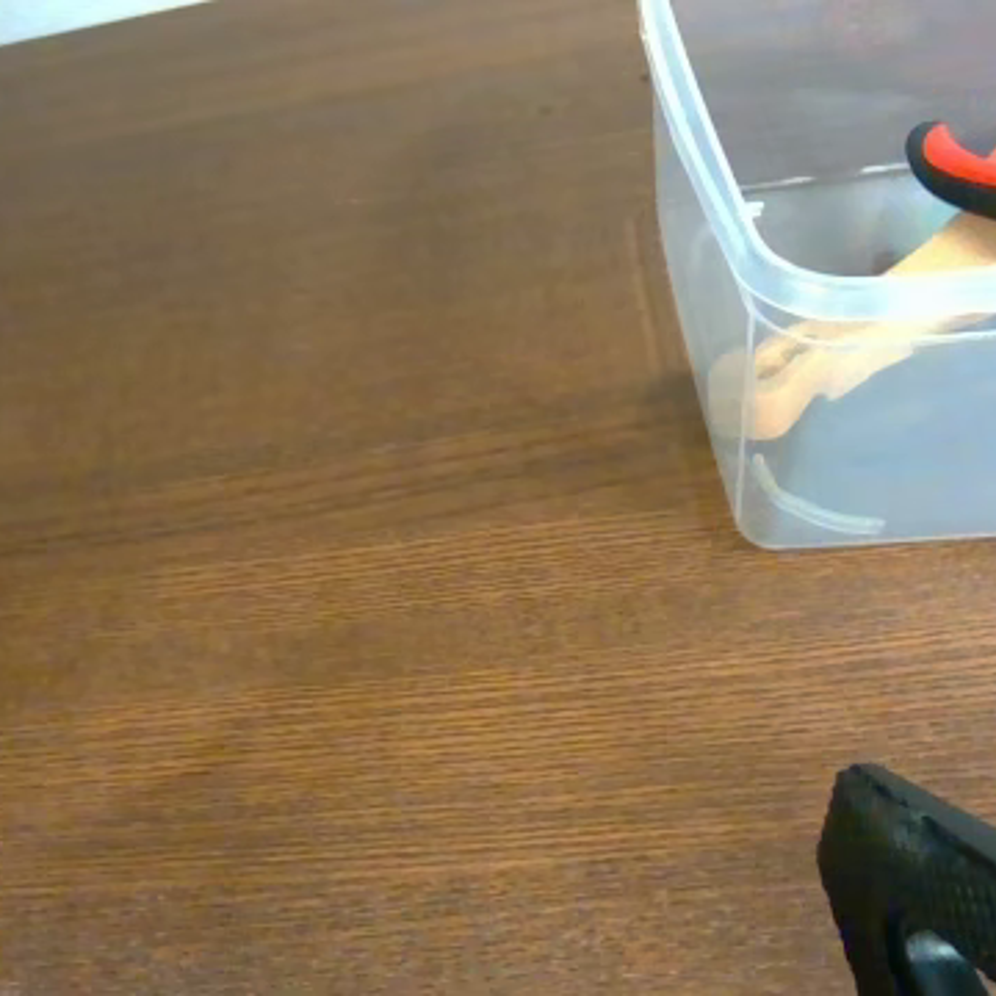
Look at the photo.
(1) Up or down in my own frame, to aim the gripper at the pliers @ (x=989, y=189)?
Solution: up
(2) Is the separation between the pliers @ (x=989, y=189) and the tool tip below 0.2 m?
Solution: no
